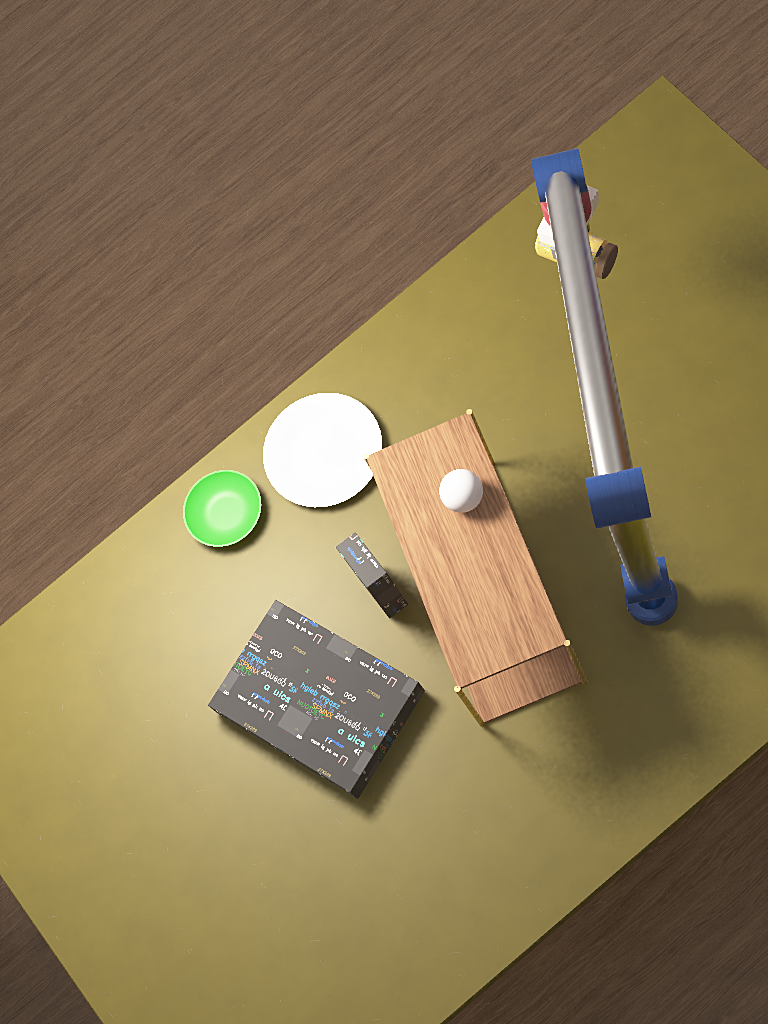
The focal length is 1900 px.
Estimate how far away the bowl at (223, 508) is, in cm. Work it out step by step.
Physical size ≈ 13.4 cm
Edge pixels: (183, 508), (260, 508)
Size in the image = 260 − 183 = 77 px
Distance = focal length × physical size / size in the image = 1900 × 13.4 / 77 = 330.6 cm
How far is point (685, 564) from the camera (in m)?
3.060
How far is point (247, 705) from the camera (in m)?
3.077
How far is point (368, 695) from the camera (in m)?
3.039
